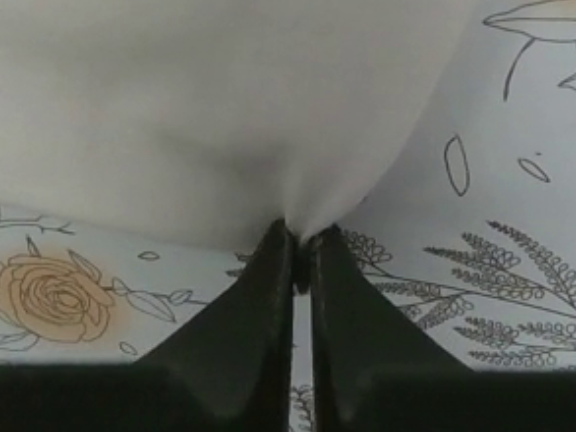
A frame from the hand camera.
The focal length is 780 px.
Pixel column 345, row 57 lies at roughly 0.127m from the camera.
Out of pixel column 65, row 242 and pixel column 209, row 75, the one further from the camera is pixel column 65, row 242.
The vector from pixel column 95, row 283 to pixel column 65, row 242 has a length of 0.012m.
